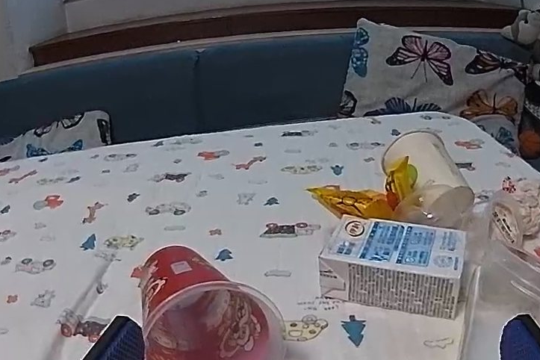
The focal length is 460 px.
Estimate the physical length of the milk carton at (395,268) from the picture. (Unit: cm) Answer in JSON.
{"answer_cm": 10.5}
Estimate the distance between the camera and the red cup at (208,335). (Unit: cm) Answer in JSON.
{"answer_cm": 30.4}
The red cup at (208,335) is how far from the milk carton at (395,268) (cm)? Answer in JSON.
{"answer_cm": 14.1}
